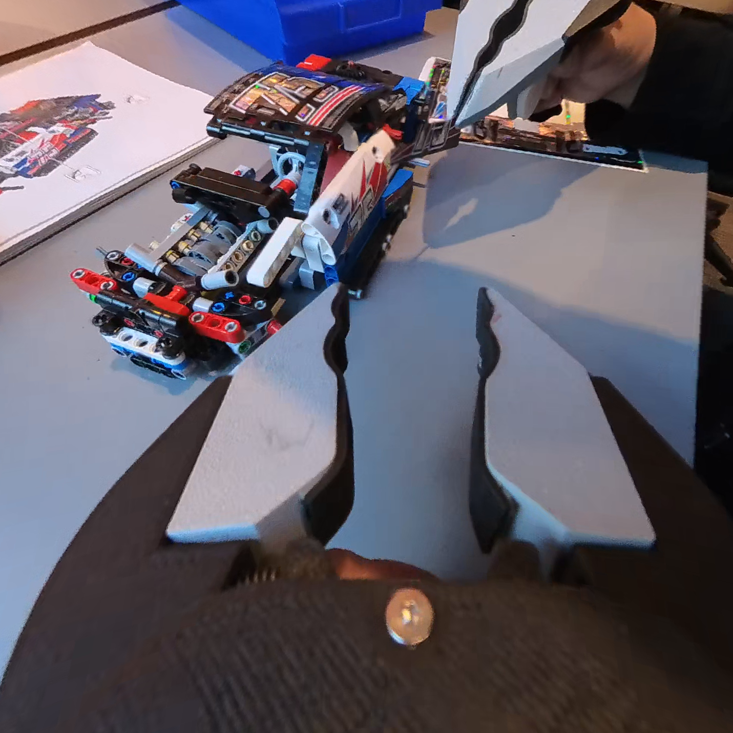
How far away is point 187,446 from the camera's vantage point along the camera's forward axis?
0.08 m

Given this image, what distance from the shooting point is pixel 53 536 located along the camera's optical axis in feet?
0.56

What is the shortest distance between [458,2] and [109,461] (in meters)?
0.65

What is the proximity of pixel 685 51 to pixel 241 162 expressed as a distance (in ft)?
1.06

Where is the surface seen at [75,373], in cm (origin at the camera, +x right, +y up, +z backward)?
(-13.1, -0.1, -20.8)

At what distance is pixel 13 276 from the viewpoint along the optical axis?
0.793 ft

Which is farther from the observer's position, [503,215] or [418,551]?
[503,215]

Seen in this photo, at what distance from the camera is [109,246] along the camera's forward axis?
0.25 m

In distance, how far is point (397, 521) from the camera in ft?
0.55

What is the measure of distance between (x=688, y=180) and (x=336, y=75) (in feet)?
0.92

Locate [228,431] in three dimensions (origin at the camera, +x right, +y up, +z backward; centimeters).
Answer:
(-2.5, -1.2, -8.5)

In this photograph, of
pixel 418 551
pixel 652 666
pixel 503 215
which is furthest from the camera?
pixel 503 215

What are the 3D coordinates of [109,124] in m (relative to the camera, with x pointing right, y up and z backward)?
(-0.188, 0.183, -0.318)

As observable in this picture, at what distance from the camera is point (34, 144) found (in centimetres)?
30.3

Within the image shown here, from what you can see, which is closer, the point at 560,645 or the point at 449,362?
the point at 560,645

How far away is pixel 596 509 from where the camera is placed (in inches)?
2.53

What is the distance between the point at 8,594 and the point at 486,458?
0.579 feet

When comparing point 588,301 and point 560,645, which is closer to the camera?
point 560,645

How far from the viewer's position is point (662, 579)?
56mm

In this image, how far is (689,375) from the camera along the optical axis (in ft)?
0.65

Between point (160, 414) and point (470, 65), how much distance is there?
0.729 feet

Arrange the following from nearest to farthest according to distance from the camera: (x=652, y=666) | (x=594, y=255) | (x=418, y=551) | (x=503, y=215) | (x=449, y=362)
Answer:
(x=652, y=666)
(x=418, y=551)
(x=449, y=362)
(x=594, y=255)
(x=503, y=215)

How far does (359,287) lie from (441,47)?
1.216ft
